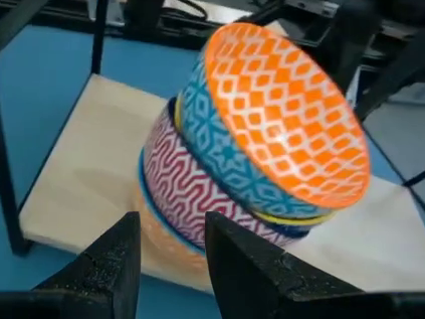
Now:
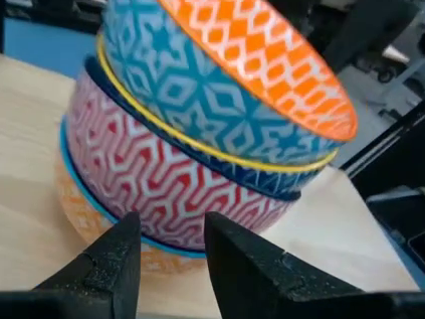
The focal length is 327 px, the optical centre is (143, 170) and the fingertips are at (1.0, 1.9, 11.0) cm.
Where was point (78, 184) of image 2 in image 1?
[144, 196]
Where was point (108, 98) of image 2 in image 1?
[182, 143]
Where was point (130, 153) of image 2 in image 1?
[189, 184]
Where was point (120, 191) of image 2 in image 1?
[176, 206]
